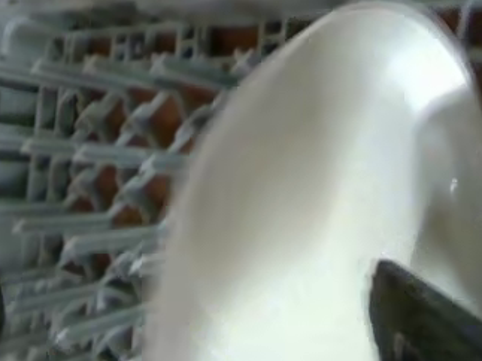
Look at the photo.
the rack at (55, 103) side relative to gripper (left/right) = left
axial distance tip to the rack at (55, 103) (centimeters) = 31
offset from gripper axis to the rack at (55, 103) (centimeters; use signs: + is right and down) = [-12, 10]
